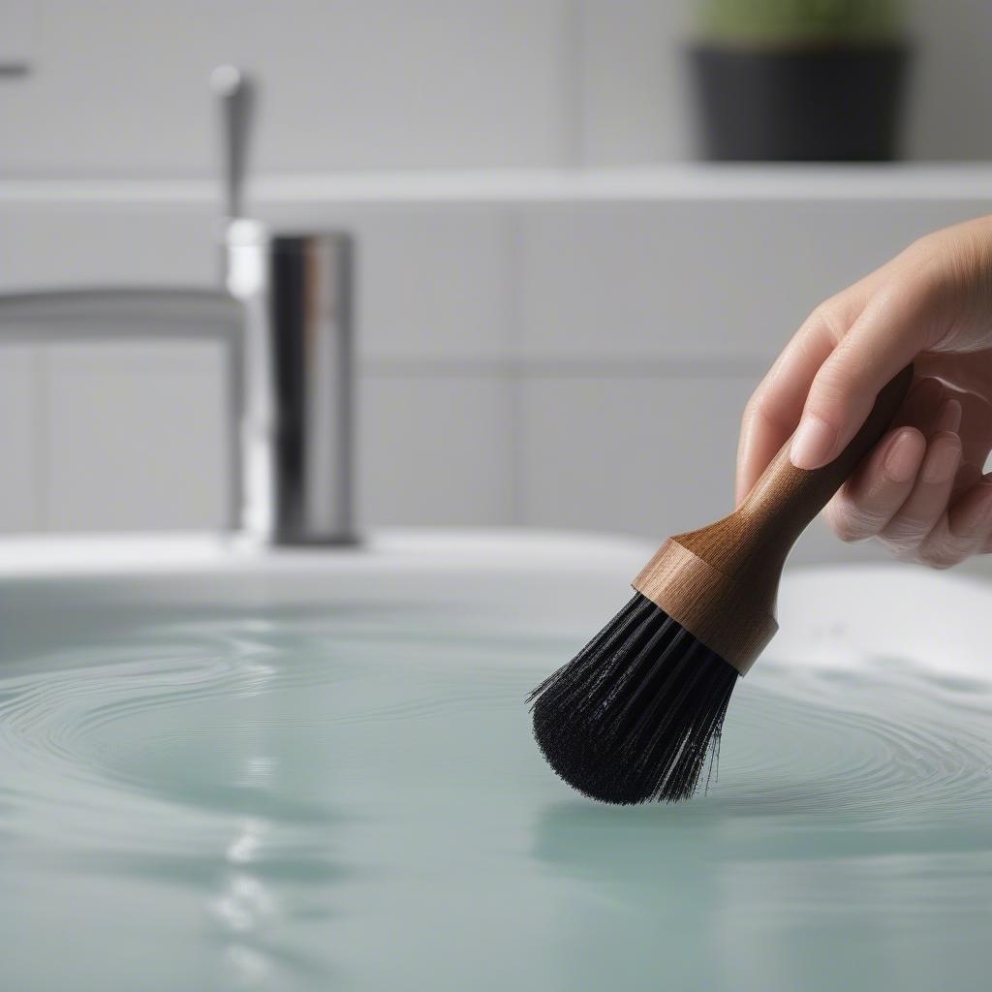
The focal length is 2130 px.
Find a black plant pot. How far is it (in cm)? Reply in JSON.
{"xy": [800, 104], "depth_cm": 107.7}
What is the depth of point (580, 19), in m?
1.104
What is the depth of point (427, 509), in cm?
106.8
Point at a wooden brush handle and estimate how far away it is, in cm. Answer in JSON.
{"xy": [755, 546], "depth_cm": 57.3}
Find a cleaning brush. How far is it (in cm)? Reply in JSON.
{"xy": [687, 636], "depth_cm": 57.0}
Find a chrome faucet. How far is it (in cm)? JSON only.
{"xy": [287, 356], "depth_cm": 84.6}
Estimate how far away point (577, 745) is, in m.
0.568
